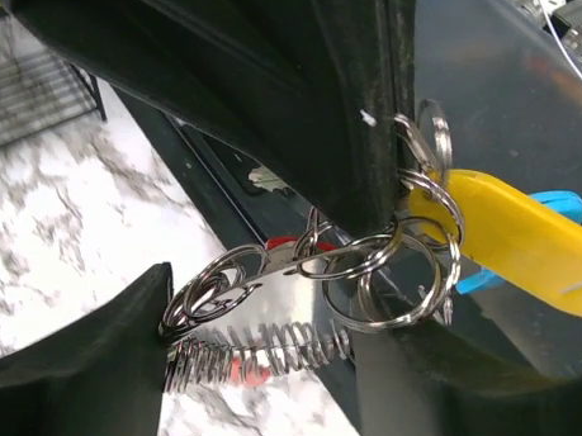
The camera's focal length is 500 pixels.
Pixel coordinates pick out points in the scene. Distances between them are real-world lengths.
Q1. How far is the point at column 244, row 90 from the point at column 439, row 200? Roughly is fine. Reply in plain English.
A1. I'd say 4 centimetres.

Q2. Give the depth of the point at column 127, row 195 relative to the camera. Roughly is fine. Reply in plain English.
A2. Depth: 46 centimetres.

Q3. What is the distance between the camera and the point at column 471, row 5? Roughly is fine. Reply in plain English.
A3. 68 centimetres or so.

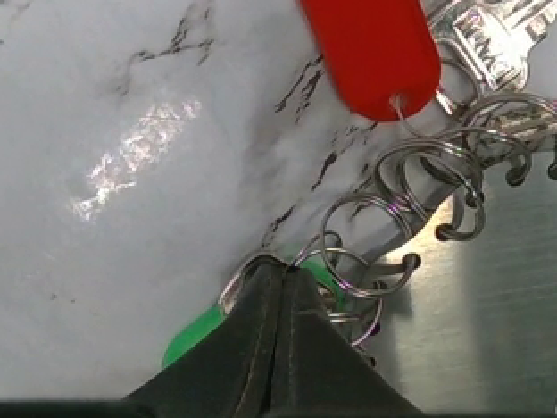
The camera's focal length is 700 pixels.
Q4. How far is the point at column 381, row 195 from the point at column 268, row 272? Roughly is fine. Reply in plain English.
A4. I'd say 3 centimetres.

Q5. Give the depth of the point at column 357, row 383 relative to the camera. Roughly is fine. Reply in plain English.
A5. Depth: 9 centimetres.

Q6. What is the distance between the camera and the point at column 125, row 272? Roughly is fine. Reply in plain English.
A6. 16 centimetres or so.

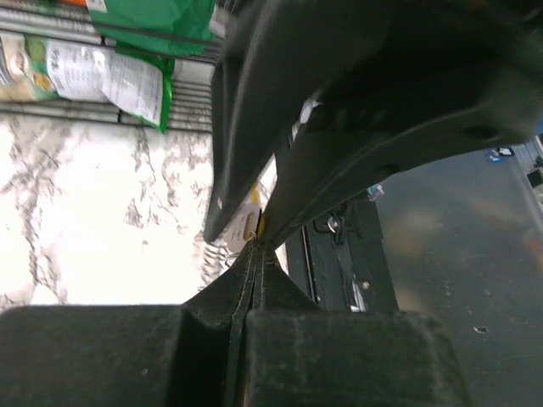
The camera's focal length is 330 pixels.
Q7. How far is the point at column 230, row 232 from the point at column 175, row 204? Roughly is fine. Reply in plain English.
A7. I'd say 32 centimetres.

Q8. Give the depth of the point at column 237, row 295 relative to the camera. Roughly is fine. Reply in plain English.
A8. Depth: 9 centimetres.

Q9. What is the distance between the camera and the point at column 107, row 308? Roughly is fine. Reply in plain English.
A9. 3 centimetres or so.

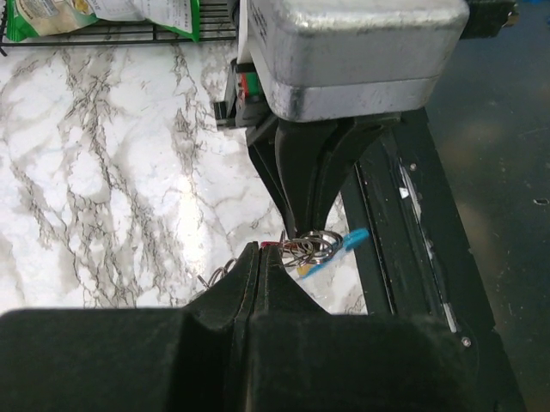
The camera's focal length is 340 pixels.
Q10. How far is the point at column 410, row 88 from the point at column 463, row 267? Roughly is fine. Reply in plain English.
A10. I'd say 44 centimetres.

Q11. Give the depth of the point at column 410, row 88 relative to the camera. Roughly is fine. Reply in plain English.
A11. Depth: 8 centimetres.

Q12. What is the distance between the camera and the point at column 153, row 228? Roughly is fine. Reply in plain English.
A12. 43 centimetres or so.

